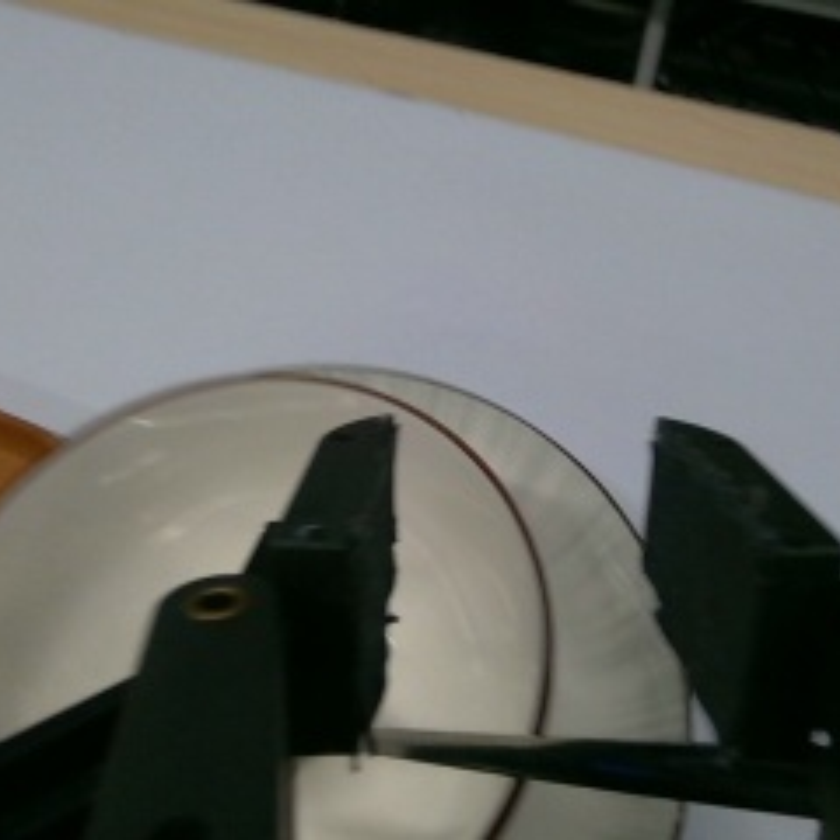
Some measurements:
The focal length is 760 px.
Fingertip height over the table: 108mm
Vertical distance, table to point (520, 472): 23mm
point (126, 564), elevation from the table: 51mm
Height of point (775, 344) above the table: 0mm
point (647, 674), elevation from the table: 18mm
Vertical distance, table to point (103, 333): 0mm
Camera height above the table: 200mm
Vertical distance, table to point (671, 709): 20mm
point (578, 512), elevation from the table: 22mm
